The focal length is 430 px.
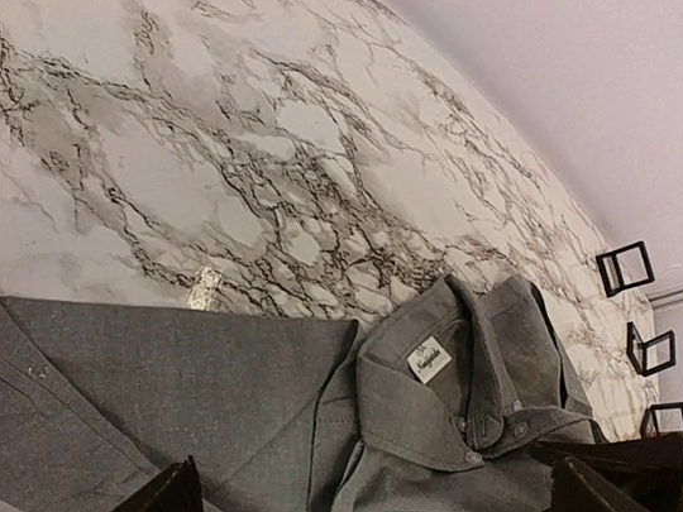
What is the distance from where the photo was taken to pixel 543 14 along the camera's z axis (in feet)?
1.353

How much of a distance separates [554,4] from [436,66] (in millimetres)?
166

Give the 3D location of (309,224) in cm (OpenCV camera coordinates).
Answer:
(-2.1, -2.0, 27.3)

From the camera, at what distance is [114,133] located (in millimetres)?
210

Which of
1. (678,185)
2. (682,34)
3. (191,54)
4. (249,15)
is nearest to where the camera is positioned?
(191,54)

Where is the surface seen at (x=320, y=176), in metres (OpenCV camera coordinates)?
(-0.015, -0.055, 0.292)

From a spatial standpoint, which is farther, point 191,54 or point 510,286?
point 510,286

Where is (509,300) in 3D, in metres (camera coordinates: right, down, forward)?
(0.151, 0.040, 0.362)

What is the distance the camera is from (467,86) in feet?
1.596

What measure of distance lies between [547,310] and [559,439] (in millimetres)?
223

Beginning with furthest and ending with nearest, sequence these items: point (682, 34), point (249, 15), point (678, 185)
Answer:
point (678, 185), point (682, 34), point (249, 15)

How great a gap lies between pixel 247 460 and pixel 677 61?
0.623m

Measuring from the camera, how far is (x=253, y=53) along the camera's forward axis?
0.952 feet

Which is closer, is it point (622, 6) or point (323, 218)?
point (323, 218)

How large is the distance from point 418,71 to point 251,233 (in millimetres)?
288

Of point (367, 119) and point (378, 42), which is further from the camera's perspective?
point (378, 42)

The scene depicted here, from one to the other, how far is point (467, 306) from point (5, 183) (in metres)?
0.319

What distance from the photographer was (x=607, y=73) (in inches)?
17.49

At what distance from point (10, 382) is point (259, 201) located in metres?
0.171

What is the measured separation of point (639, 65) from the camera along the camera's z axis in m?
0.415

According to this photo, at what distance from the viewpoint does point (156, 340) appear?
0.191 meters

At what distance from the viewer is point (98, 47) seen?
0.215m

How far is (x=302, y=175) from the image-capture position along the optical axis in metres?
0.283
